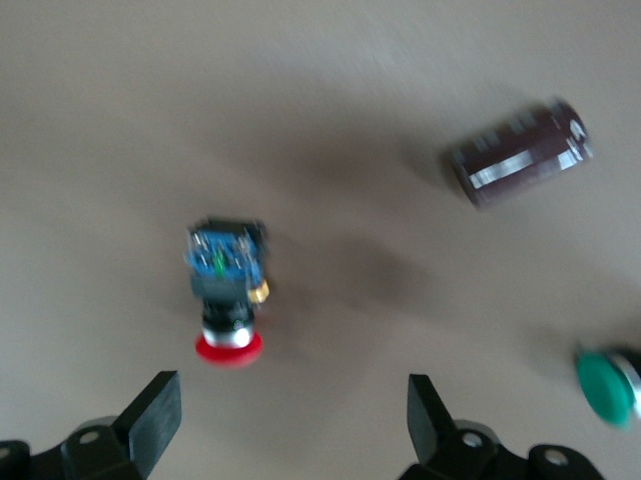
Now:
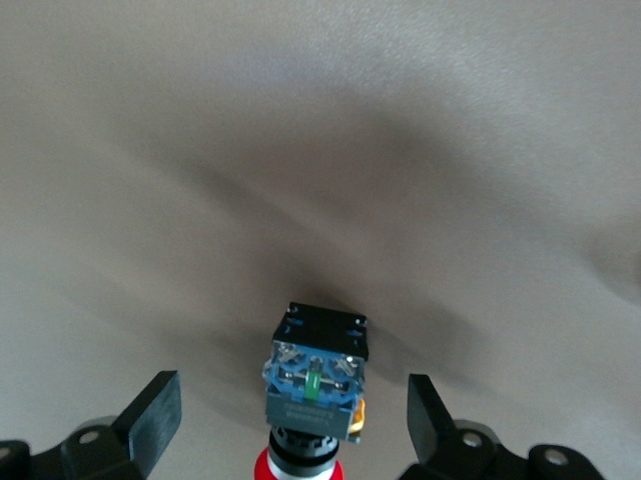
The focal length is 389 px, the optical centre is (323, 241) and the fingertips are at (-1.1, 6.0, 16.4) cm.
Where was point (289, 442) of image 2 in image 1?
[213, 313]
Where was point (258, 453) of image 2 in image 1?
[197, 333]
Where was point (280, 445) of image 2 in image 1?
[208, 316]
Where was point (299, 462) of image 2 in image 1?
[222, 326]
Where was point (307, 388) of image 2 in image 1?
[216, 267]
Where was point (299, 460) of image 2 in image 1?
[222, 325]
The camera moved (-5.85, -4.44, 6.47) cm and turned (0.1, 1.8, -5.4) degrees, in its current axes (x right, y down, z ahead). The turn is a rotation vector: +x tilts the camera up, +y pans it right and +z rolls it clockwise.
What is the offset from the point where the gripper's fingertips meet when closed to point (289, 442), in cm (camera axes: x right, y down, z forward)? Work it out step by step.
Match in image 1: (213, 313)
Lens distortion: small
Without the rotation = (213, 313) rotated by (-0.1, -1.8, 5.4) degrees = (193, 303)
Parallax in y = 303 - 442 = -139 px
Pixels from centre = 303 - 241 = 62 px
Depth = (focal length * move down - pixels from centre * move ahead) / parallax = (389 * (-4.44) - 62 * 6.47) / (-139) = (-1727.16 - 401.14) / (-139) = -2128.3 / (-139) = 15.3 cm
Right of the camera = (x - centre x) * depth / focal length = (289 - 323) * 15.3 / 389 = -1.3 cm
Down from the camera = (y - centre y) * depth / focal length = (442 - 241) * 15.3 / 389 = 7.9 cm
Offset = (right, down, depth) - fingertips = (-1.3, 7.9, 15.3) - (-1.1, 6.0, 16.4) = (-0.2, 1.9, -1.1) cm
If I closed now, would that point be between the fingertips? no
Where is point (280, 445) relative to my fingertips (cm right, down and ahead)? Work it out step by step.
Match in image 1: (208, 316)
Lens distortion: small
Without the rotation = (208, 316) rotated by (-0.1, -1.8, 5.4) degrees = (188, 306)
Parallax in y = 306 - 445 = -139 px
Pixels from centre = 306 - 241 = 65 px
Depth = (focal length * move down - pixels from centre * move ahead) / parallax = (389 * (-4.44) - 65 * 6.47) / (-139) = (-1727.16 - 420.55) / (-139) = -2147.71 / (-139) = 15.5 cm
Right of the camera = (x - centre x) * depth / focal length = (280 - 323) * 15.5 / 389 = -1.7 cm
Down from the camera = (y - centre y) * depth / focal length = (445 - 241) * 15.5 / 389 = 8.1 cm
Offset = (right, down, depth) - fingertips = (-1.7, 8.1, 15.5) - (-1.1, 6.0, 16.4) = (-0.6, 2.1, -0.9) cm
If I closed now, would that point be between the fingertips? no
